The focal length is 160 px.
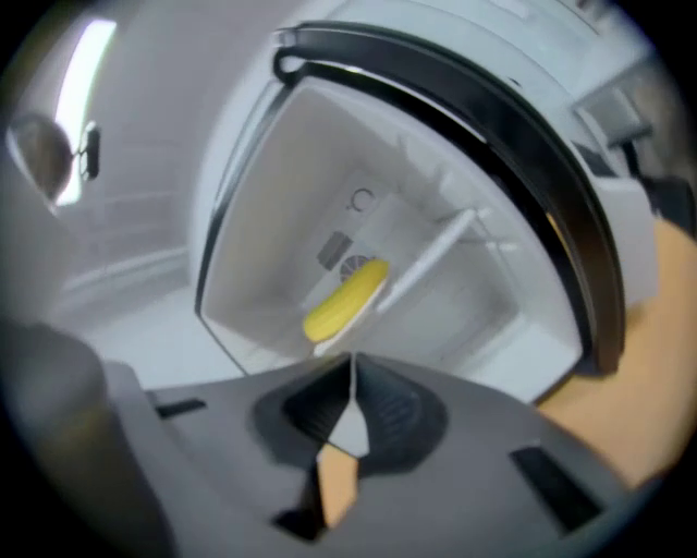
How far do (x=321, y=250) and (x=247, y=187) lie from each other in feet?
0.691

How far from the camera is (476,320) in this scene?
27.2 cm

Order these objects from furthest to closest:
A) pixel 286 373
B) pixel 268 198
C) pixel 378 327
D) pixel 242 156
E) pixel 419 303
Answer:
pixel 378 327 > pixel 419 303 > pixel 268 198 > pixel 242 156 > pixel 286 373

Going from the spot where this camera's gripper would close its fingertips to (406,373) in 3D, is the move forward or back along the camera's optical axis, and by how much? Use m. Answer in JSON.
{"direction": "back", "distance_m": 0.033}

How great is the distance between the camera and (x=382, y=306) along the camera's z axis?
0.159m

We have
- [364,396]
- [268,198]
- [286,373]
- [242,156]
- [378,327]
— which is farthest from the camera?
[378,327]

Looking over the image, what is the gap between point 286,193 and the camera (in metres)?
0.194

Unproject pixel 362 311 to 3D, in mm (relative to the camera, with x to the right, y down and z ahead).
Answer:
(13, 40, 180)

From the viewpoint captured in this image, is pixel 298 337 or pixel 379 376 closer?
pixel 379 376

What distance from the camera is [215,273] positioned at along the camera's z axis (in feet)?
0.602

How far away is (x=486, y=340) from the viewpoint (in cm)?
22.3

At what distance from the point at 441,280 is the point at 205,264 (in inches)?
15.02

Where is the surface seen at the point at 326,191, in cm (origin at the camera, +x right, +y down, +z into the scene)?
(-4.2, -14.4, 26.3)

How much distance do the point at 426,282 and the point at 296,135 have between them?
300 millimetres

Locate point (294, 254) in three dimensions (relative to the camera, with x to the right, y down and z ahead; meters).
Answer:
(-0.121, -0.044, 0.344)

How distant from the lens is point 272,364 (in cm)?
24.4

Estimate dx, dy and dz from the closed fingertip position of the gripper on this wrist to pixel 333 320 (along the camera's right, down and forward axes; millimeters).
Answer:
(-12, 0, 77)

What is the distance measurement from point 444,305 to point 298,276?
320mm

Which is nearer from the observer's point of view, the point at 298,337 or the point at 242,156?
the point at 242,156

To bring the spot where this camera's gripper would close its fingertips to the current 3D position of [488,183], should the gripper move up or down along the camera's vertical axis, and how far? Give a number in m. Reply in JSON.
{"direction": "up", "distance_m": 0.114}

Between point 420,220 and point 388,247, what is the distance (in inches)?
3.09

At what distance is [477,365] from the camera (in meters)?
0.204

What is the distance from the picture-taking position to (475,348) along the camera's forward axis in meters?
0.234

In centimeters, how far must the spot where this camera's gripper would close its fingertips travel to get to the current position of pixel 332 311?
8.2

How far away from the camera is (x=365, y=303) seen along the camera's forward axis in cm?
18.1

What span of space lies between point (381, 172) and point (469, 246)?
6.63 inches

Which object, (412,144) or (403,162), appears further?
(403,162)
